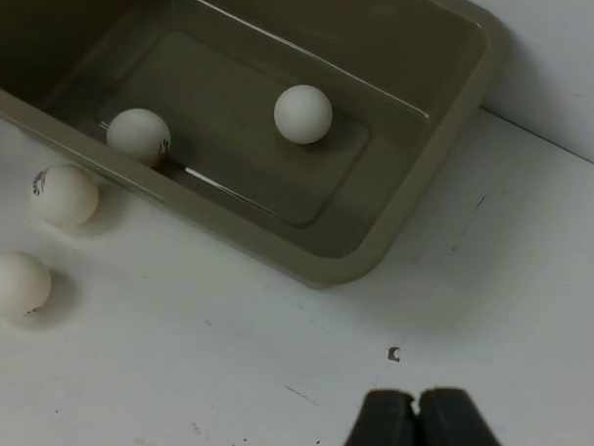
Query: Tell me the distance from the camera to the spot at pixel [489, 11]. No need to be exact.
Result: approximately 0.58 metres
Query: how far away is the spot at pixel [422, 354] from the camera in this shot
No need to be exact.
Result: approximately 0.55 metres
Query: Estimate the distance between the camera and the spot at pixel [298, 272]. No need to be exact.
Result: approximately 0.49 metres
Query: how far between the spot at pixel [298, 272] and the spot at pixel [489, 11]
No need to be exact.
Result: approximately 0.23 metres
